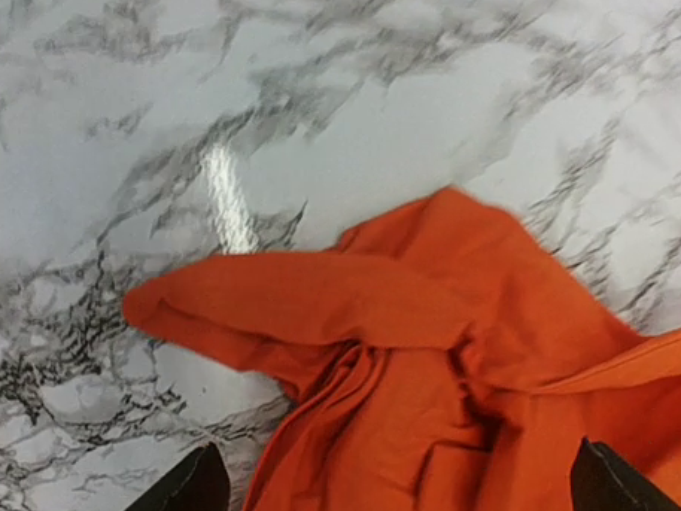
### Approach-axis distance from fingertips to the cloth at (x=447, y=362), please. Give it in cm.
11.4 cm in the pointing direction.

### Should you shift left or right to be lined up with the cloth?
Right, as far as I can tell.

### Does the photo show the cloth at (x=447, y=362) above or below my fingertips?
The cloth at (x=447, y=362) appears above the fingertips in the photo.

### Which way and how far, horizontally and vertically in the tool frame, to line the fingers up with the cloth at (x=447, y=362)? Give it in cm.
Move 2.3 cm to the right and 6.8 cm down.

